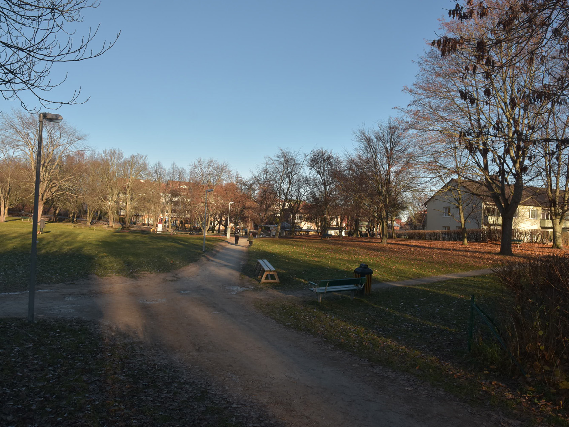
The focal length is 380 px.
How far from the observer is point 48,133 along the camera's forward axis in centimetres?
4034

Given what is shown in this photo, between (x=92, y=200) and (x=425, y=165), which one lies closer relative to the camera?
(x=425, y=165)

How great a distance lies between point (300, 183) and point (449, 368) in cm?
5057

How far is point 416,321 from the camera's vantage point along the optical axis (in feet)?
29.5

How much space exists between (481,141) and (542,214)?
190 ft

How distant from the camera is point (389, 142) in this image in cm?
3728

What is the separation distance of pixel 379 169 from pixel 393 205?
3850 millimetres

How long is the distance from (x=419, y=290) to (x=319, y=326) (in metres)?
5.28

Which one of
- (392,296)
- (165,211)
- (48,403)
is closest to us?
(48,403)

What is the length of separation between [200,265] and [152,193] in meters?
45.6

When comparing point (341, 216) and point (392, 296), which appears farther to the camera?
point (341, 216)

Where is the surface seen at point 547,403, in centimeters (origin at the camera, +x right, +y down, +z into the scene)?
(336, 242, 478)

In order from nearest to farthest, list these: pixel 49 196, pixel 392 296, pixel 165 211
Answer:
pixel 392 296, pixel 49 196, pixel 165 211

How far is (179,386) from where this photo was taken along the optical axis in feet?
16.8

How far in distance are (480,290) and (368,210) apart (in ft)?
103

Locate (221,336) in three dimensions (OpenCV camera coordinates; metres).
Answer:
(-1.26, 2.48, 7.67)

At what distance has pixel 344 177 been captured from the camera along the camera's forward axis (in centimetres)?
4204

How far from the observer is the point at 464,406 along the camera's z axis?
4.81m

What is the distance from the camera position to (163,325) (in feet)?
27.2

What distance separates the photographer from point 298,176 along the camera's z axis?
55785 millimetres

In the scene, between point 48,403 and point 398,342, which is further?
point 398,342

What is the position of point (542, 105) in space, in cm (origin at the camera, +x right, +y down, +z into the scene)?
(442, -184, 642)

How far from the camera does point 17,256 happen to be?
1637cm
